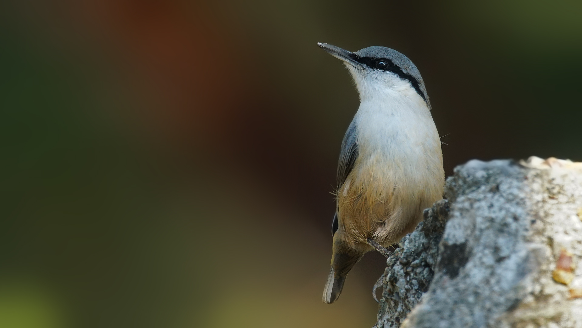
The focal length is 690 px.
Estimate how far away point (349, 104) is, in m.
0.458
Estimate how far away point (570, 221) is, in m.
0.209
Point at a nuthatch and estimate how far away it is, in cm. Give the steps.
Location: (382, 160)
Edge pixels: (334, 300), (397, 52)
Apparent size = √((397 - 334)² + (300 - 52)²) = 256 px
Real size ≈ 12.0 cm
Distance from the camera = focal length × real size / apparent size = 690 × 12.0 / 256 = 32.3 cm
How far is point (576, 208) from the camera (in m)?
0.211
